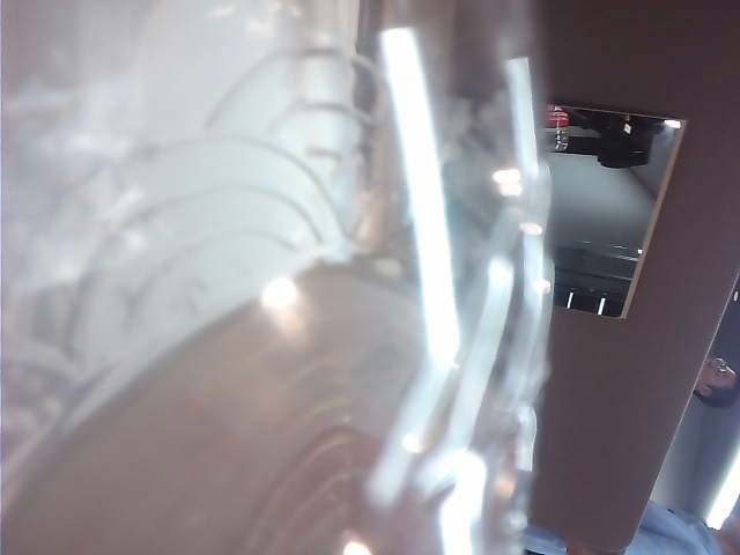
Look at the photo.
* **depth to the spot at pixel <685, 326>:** 0.516 m
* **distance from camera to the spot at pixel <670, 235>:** 0.493 m
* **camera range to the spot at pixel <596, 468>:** 0.607 m
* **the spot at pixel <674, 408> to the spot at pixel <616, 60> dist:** 0.351 m
